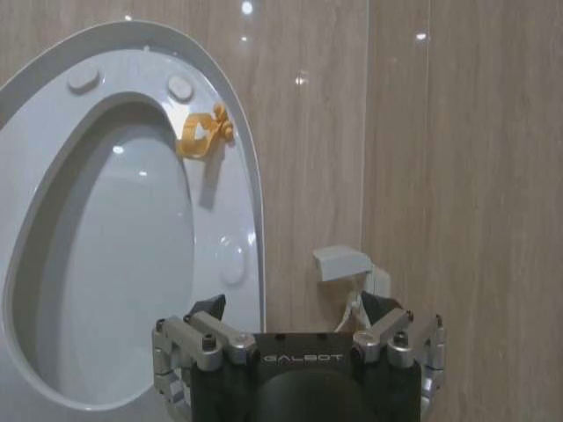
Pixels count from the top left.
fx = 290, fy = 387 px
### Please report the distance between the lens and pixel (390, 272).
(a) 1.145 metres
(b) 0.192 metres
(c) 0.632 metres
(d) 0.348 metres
c

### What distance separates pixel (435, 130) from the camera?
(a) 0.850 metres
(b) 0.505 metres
b

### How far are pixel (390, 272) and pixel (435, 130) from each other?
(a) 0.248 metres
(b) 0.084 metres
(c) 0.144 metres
a

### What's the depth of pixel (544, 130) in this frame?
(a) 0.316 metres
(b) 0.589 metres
a

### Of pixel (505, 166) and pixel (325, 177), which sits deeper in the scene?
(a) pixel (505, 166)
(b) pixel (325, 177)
b

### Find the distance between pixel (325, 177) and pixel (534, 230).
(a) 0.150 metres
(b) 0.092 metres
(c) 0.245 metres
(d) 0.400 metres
d

